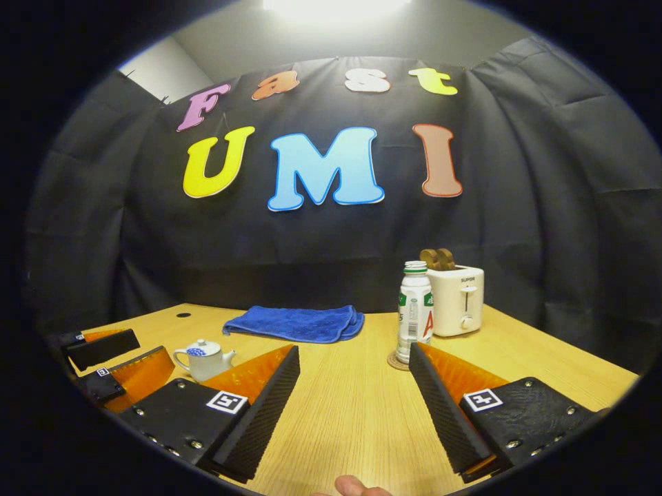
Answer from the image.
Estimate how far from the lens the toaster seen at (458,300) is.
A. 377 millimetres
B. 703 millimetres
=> A
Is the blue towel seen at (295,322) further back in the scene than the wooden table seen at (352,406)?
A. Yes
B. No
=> A
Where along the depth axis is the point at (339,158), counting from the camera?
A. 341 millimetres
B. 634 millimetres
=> B
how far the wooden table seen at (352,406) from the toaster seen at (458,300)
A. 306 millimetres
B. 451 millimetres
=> A
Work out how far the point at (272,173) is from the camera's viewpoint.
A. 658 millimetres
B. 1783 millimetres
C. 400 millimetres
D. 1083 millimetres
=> A
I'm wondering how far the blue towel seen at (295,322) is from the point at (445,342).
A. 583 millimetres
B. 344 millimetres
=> B
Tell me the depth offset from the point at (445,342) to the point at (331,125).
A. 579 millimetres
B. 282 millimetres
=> B
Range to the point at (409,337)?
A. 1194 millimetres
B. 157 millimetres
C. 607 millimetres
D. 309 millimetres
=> D
